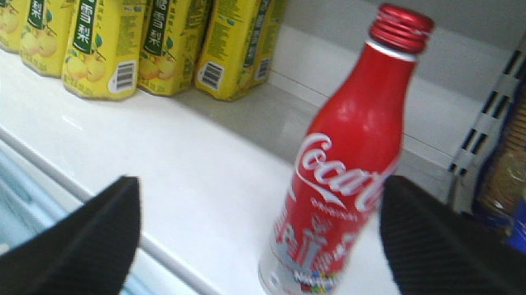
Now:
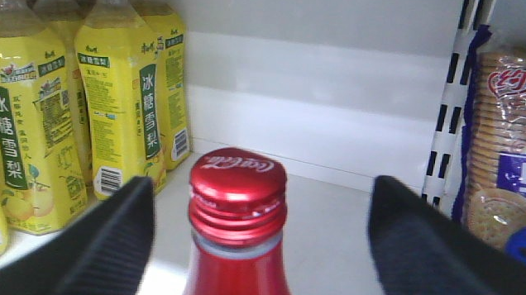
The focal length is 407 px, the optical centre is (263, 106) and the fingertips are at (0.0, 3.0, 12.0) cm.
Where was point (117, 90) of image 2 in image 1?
[244, 2]
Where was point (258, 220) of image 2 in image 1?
[415, 36]
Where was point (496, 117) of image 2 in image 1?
out of view
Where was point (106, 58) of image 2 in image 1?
out of view
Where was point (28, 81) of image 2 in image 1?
out of view
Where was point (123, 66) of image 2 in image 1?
out of view
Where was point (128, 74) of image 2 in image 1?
out of view
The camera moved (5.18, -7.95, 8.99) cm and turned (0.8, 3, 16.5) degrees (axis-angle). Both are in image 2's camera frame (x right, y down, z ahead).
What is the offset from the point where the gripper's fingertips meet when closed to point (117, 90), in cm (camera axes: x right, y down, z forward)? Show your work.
In image 1: (244, 2)
Lens distortion: small
Corrected for the turn = (244, 2) rotated by (-0.8, -3, -16.5) degrees = (195, 20)
Disparity in x = 195 - 117 = 78 px
Pixels from centre = 195 - 263 = -68 px
Depth = (focal length * move right - pixels from centre * move ahead) / disparity = (407 * 5.18 - (-68) * 8.99) / 78 = (2108.26 - (-611.32)) / 78 = 2719.58 / 78 = 34.9 cm
Right of the camera = (x - centre x) * depth / focal length = (117 - 263) * 34.9 / 407 = -12.5 cm
Down from the camera = (y - centre y) * depth / focal length = (90 - 106) * 34.9 / 407 = -1.4 cm
Offset = (right, down, depth) - fingertips = (-12.5, -1.4, 34.9) - (0.0, 3.0, 12.0) = (-12.5, -4.4, 22.9) cm
Is that point where the fingertips would close? no
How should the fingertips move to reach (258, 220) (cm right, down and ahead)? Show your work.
In image 1: (415, 36)
Lens distortion: small
Corrected for the turn = (415, 36) rotated by (-0.8, -3, -16.5) degrees = (366, 6)
Disparity in y = 6 - 220 = -214 px
Pixels from centre = 6 - 106 = -100 px
Depth = (focal length * move down - pixels from centre * move ahead) / disparity = (407 * (-7.95) - (-100) * 8.99) / (-214) = (-3235.65 - (-899)) / (-214) = -2336.65 / (-214) = 10.9 cm
Right of the camera = (x - centre x) * depth / focal length = (258 - 263) * 10.9 / 407 = -0.1 cm
Down from the camera = (y - centre y) * depth / focal length = (220 - 106) * 10.9 / 407 = 3.1 cm
Offset = (right, down, depth) - fingertips = (-0.1, 3.1, 10.9) - (0.0, 3.0, 12.0) = (-0.1, 0.1, -1.1) cm
Is that point where the fingertips would close? yes
